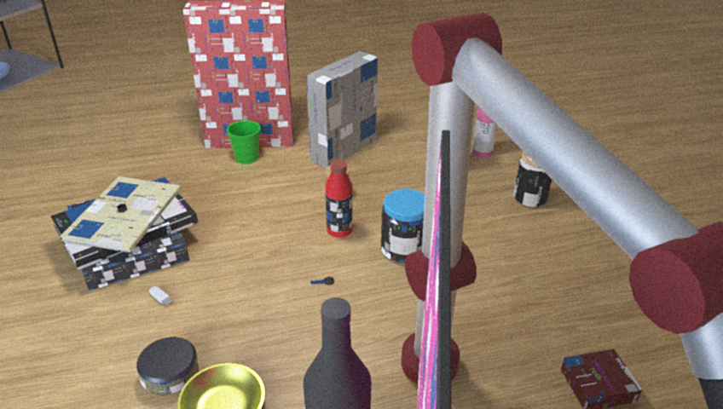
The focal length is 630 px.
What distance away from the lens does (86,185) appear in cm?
132.1

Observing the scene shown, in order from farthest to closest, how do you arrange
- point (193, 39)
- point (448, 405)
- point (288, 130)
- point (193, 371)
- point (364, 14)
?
point (364, 14) > point (288, 130) > point (193, 39) > point (193, 371) > point (448, 405)

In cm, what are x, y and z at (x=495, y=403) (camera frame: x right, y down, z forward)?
(19.1, 28.4, 89.5)

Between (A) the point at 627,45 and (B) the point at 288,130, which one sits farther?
(A) the point at 627,45

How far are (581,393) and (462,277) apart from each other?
26.1 cm

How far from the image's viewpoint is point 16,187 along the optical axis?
131.1 cm

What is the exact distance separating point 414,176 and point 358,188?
0.13 metres

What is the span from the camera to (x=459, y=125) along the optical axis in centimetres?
68.7

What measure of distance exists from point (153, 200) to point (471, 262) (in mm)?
637

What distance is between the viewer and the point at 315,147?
4.494 feet

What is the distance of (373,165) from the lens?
139.1cm

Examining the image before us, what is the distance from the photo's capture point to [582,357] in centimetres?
92.4

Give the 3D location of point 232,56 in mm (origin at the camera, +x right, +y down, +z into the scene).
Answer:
(-270, -310, 1314)

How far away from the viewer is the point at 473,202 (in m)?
1.28

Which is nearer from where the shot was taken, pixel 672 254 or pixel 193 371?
pixel 672 254

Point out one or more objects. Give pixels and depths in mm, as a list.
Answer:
- box (342, 107): 1328 mm
- jar (401, 223): 1076 mm

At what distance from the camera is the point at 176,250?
1108 millimetres

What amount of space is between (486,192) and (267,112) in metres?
0.51
